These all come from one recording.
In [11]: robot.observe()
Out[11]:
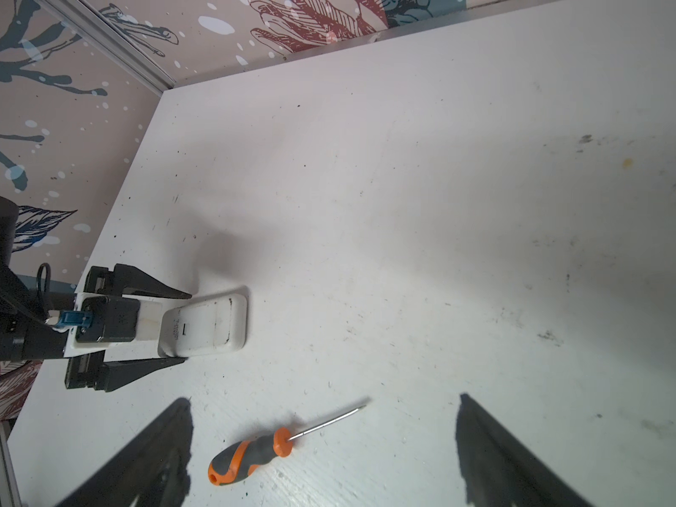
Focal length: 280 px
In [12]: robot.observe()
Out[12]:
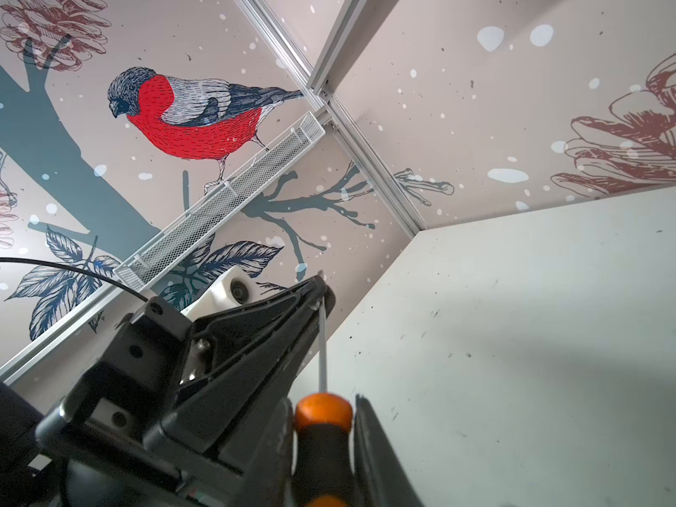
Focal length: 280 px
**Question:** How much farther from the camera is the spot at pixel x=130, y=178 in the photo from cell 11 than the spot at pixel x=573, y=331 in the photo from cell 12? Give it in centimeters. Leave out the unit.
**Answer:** 27.4

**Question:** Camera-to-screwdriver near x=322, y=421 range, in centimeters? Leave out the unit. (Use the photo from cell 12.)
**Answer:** 8.2

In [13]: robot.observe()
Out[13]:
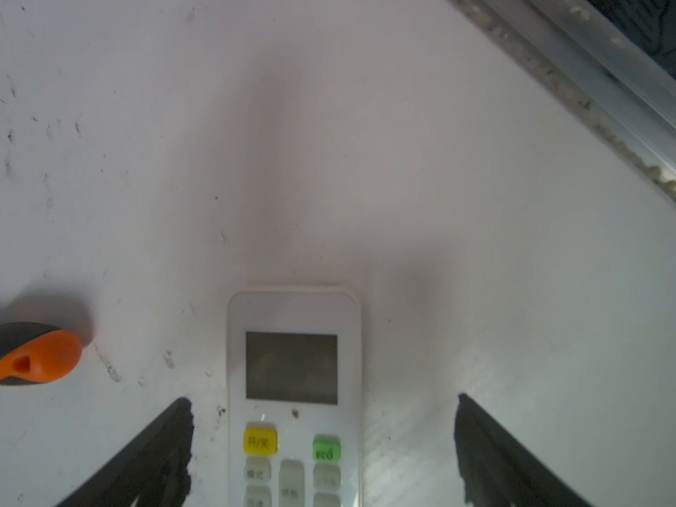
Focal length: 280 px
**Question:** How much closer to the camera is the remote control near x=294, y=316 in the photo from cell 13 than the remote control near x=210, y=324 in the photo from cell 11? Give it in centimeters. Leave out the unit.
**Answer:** 19.0

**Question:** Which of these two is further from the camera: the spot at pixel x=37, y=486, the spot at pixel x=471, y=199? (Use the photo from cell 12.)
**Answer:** spot at pixel x=471, y=199

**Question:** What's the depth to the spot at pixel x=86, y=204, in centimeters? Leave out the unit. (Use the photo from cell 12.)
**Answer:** 51.8

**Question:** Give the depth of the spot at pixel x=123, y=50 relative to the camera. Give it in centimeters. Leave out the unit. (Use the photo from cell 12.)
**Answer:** 54.9

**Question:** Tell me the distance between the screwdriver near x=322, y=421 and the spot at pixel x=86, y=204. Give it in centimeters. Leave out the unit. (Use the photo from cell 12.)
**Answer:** 65.9

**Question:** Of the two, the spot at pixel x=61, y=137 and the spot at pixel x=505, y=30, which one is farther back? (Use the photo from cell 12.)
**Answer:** spot at pixel x=61, y=137

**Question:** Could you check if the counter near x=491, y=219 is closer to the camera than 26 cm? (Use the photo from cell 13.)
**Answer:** yes

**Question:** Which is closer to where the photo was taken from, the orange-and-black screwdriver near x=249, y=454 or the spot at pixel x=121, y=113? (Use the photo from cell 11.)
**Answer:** orange-and-black screwdriver near x=249, y=454

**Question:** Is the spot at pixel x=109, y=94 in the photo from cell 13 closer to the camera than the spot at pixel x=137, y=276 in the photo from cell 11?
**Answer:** yes

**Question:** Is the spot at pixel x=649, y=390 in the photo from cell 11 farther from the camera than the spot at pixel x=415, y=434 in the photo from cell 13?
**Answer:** yes

